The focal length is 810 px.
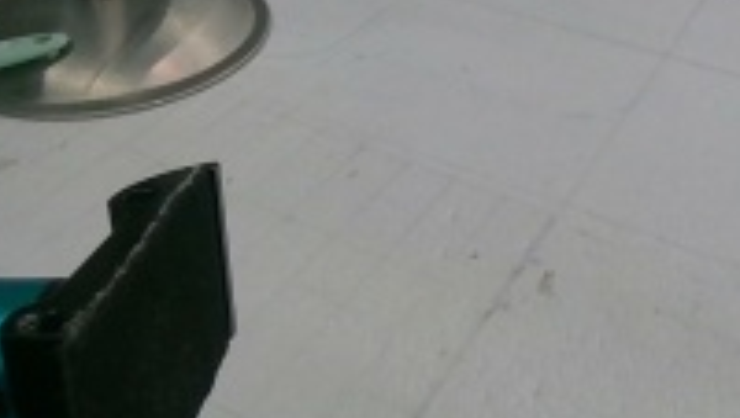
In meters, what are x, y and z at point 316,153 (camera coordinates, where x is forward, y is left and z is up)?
(0.308, 0.020, 0.021)

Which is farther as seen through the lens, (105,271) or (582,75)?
(582,75)

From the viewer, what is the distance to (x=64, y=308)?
0.233ft

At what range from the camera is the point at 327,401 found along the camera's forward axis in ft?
0.729

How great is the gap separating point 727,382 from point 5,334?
0.206 m

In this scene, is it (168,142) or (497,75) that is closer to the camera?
(168,142)

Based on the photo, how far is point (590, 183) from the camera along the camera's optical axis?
291mm

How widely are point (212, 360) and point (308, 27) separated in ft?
1.003

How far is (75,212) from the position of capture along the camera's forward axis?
28.4cm

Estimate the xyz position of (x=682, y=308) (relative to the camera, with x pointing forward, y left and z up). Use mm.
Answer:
(244, -97, -31)

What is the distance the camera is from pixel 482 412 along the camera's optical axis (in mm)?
218

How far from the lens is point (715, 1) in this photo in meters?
0.404

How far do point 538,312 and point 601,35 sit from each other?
0.611ft

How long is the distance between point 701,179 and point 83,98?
244mm

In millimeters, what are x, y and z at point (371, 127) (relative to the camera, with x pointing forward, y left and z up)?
(320, -1, 32)

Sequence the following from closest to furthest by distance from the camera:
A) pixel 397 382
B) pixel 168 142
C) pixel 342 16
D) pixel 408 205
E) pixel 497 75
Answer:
pixel 397 382, pixel 408 205, pixel 168 142, pixel 497 75, pixel 342 16

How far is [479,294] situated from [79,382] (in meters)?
0.191

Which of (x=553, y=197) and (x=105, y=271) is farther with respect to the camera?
(x=553, y=197)

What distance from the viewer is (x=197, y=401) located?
0.093 meters

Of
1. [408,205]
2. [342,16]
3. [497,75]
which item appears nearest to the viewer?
[408,205]

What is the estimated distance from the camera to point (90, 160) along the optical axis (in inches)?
12.04

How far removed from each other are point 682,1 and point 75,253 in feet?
1.036

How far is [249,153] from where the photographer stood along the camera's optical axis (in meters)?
0.308
